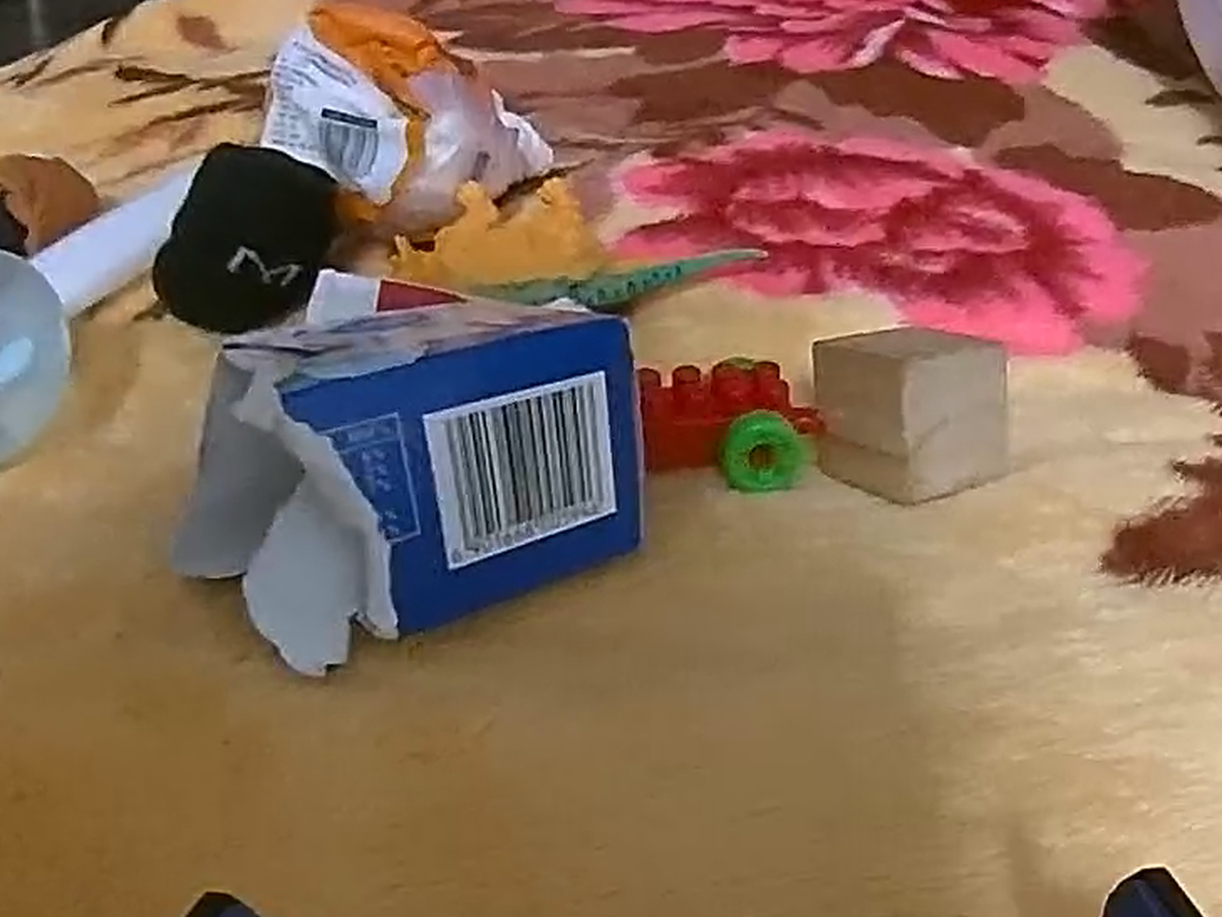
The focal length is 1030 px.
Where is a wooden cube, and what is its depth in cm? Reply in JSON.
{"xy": [912, 414], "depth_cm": 22.9}
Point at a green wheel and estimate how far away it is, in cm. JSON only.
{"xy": [736, 431], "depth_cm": 23.7}
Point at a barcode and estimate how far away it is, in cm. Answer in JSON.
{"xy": [476, 473], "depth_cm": 18.0}
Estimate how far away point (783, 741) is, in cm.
17.1
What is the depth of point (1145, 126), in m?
0.481
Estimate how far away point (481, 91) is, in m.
0.318
